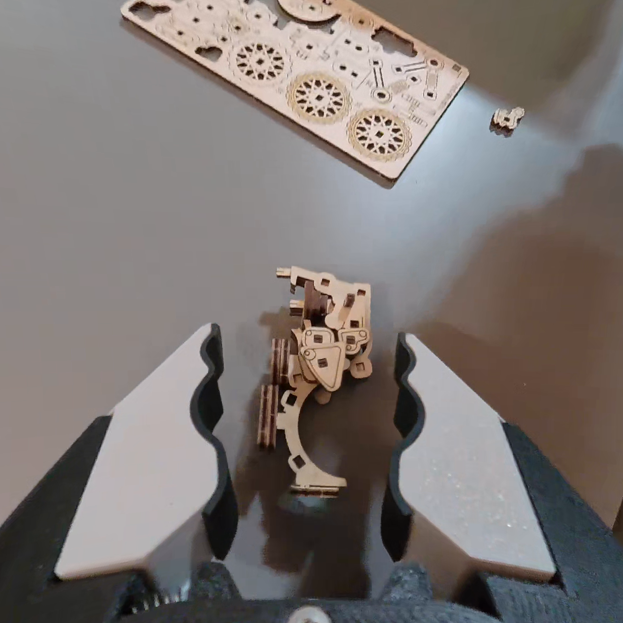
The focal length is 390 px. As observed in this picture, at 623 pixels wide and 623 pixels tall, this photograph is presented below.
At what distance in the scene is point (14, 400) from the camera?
0.145m

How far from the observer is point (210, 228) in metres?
0.184

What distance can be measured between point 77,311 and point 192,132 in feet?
0.337

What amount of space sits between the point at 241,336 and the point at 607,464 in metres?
0.170

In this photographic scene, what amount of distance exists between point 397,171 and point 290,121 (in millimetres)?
60

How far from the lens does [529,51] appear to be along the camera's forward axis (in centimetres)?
25.5

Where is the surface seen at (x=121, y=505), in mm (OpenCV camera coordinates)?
(-35, 36, 66)

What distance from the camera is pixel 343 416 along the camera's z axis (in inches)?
6.15

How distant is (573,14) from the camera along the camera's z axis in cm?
27.2

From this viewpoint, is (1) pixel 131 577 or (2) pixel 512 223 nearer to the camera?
(1) pixel 131 577

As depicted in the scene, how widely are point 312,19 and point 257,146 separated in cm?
8.9

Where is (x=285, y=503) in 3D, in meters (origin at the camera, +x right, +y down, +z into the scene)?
(-0.010, 0.075, 0.140)

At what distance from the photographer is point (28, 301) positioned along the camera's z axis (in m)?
0.161

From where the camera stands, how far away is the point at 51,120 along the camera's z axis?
7.73 inches

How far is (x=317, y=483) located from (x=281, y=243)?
0.109 m

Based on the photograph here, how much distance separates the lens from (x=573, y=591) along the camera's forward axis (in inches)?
2.05

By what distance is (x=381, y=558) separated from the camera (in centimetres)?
13.6

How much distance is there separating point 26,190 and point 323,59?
0.162 meters

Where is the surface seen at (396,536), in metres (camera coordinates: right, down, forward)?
(0.017, 0.045, 0.071)
